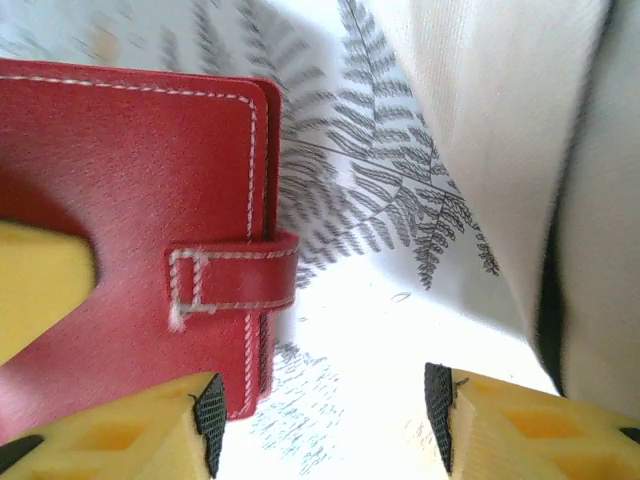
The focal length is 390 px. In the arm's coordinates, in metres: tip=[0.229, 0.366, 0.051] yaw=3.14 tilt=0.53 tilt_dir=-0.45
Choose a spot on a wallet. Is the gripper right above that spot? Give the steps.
Wallet: pixel (141, 199)
Where the gripper would land: (382, 325)
Gap right in the image: about -0.047 m
Gap up in the image: about 0.044 m
Image right, in the arm's axes = (cos(yaw), sin(yaw)) = (cos(3.14), sin(3.14)) = (-1.000, 0.002)
Image up, in the arm's axes = (-sin(yaw), cos(yaw)) = (-0.002, -1.000)
Move = gap right * image right + gap up * image up = -0.047 * (-1.000, 0.002) + 0.044 * (-0.002, -1.000) = (0.047, -0.044) m
New position = tip + move = (0.229, 0.366) + (0.047, -0.044) = (0.276, 0.322) m
Length of the move = sqrt(0.047^2 + (-0.044)^2) = 0.064 m
Lined up (within 0.02 m)? 0.064 >= 0.02, so no
